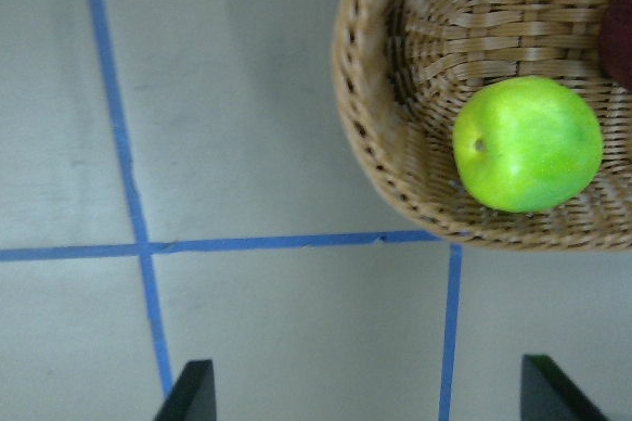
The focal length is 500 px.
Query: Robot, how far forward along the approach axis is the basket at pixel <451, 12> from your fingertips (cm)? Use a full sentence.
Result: Looking down the gripper's axis, the fingertips are behind the basket at pixel <451, 12> by 18.2 centimetres.
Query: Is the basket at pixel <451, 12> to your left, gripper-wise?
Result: no
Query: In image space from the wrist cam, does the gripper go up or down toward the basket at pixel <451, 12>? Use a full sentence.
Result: As shown by the wrist cam, the gripper reaches the basket at pixel <451, 12> in aim by moving up.
